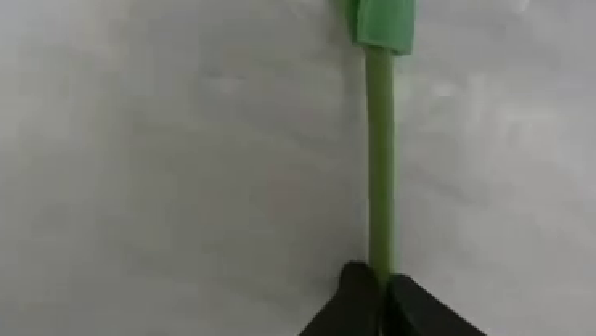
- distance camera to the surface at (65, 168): 9.5 centimeters
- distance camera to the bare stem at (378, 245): 10.6 centimeters
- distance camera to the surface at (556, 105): 10.5 centimeters
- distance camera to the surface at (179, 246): 10.1 centimeters
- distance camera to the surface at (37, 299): 10.0 centimeters
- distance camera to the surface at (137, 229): 9.9 centimeters
